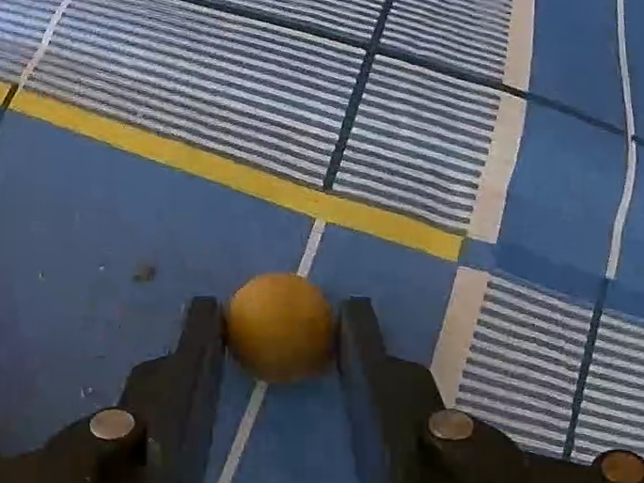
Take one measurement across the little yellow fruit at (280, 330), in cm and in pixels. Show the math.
Actual size: about 2.4 cm
Endpoints: (280, 272), (280, 383)
Size in pixels = 383 - 272 = 111 px
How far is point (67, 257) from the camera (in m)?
0.14
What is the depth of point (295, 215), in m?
0.14
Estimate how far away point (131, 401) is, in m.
0.09
